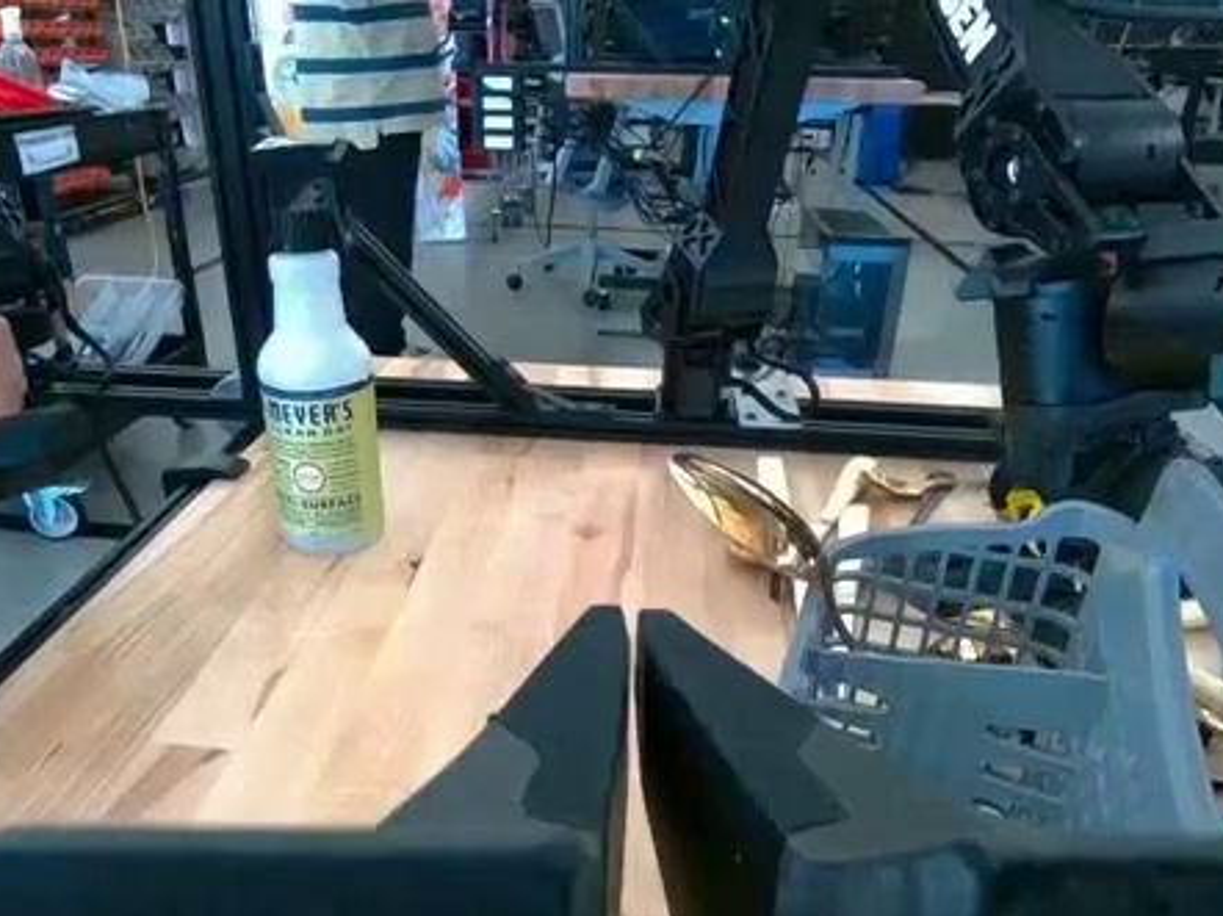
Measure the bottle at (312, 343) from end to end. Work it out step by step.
Real size ≈ 21.1 cm
Edges: (301, 198), (330, 551)
Size in pixels = √((330 - 301)² + (551 - 198)²) = 354 px
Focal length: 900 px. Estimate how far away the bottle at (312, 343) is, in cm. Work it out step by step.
Depth = focal length × real size / size in pixels = 900 × 21.1 / 354 = 53.6 cm
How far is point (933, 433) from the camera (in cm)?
70.8
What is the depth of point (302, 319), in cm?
51.5
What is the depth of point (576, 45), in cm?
227.7
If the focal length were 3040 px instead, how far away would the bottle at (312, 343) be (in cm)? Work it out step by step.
Depth = focal length × real size / size in pixels = 3040 × 21.1 / 354 = 181.2 cm
